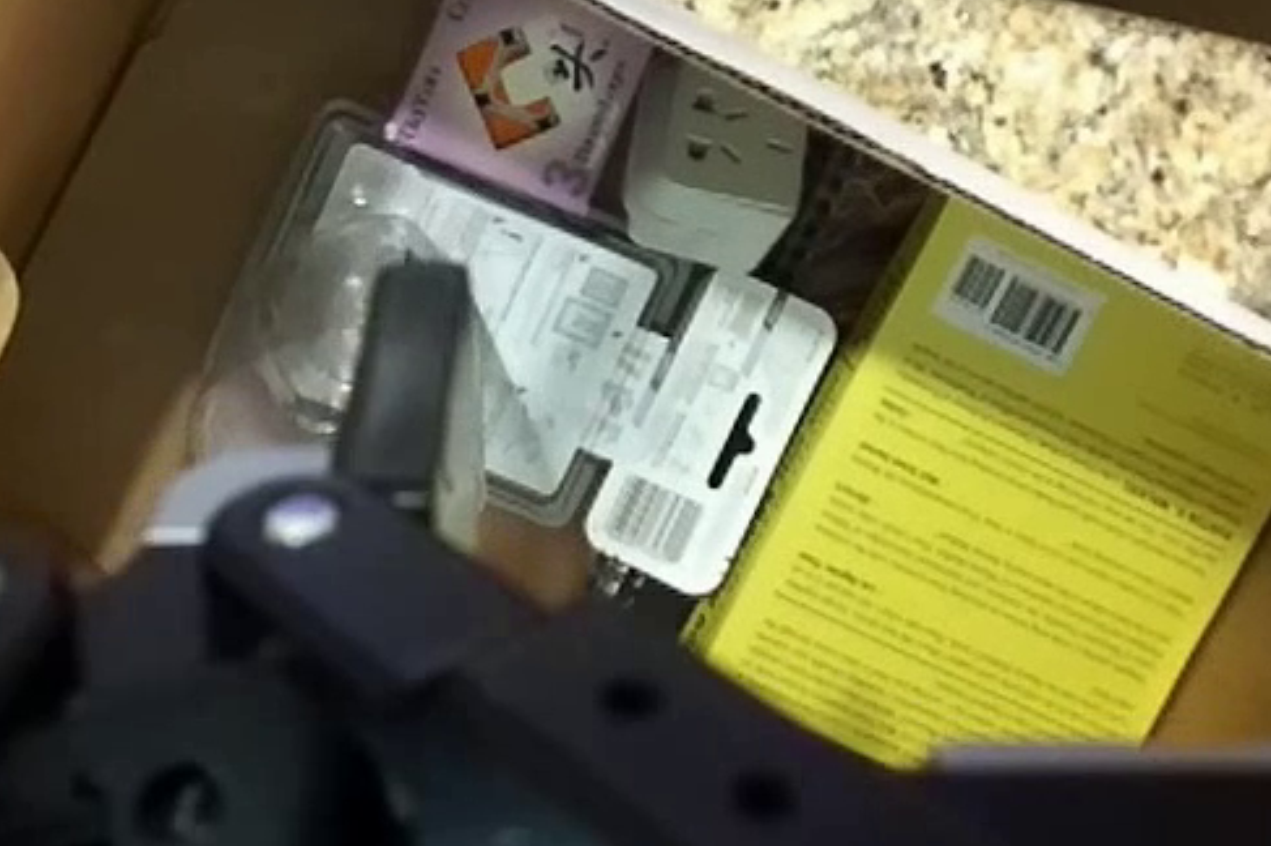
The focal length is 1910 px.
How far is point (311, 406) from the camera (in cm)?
59.6
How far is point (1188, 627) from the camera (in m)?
0.604
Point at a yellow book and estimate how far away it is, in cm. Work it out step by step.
Location: (1058, 439)
Endpoints: (816, 415), (1200, 633)
Span in pixels = √((1200 - 816)² + (633 - 415)²) = 442 px
True span ≈ 14.2 cm
Distance from the camera = focal length × true span / span in pixels = 1910 × 14.2 / 442 = 61.4 cm
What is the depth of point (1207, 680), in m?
0.595
